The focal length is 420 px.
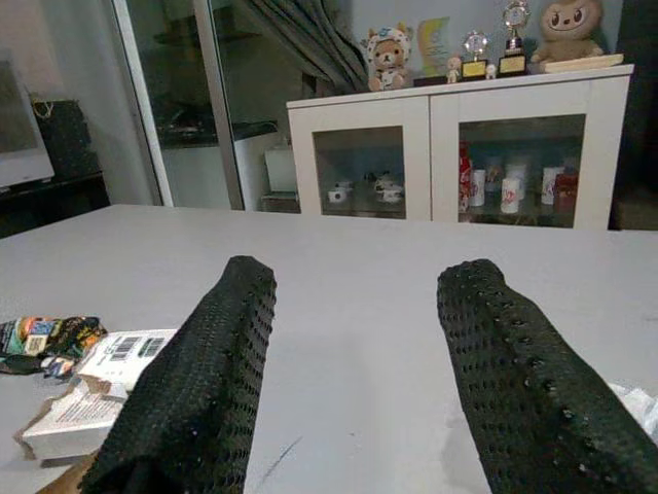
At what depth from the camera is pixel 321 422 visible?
265 mm

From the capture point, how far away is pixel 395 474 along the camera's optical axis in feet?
0.73

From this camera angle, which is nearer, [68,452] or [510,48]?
[68,452]

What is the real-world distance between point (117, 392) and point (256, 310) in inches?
9.63

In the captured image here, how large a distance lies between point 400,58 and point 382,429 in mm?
1110

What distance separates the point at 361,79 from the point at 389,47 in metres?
0.17

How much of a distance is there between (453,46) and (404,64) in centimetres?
13.7

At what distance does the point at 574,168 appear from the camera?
87.7cm

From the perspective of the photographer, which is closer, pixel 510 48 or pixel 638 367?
pixel 638 367

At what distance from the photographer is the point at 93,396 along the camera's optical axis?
11.09 inches

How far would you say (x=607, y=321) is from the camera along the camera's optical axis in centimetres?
33.1

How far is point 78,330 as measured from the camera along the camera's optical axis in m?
0.37

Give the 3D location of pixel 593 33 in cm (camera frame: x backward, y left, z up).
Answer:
(-98.9, -63.2, 50.0)

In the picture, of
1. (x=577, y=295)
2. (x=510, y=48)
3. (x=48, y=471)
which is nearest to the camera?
(x=48, y=471)

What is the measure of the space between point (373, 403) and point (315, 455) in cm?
5.3

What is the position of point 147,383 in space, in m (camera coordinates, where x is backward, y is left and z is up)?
(-0.062, 0.027, -0.021)

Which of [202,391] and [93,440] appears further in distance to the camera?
[93,440]

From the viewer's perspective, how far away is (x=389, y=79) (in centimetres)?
118.8

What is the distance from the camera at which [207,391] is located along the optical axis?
0.198 feet

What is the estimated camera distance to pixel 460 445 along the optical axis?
0.777 ft

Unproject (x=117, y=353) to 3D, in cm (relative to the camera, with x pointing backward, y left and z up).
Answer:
(-31.8, 16.2, -8.5)

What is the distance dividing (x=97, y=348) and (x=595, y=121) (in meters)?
0.91

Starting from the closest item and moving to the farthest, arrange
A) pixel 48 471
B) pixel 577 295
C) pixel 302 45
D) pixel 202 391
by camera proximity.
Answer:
pixel 202 391 → pixel 48 471 → pixel 577 295 → pixel 302 45
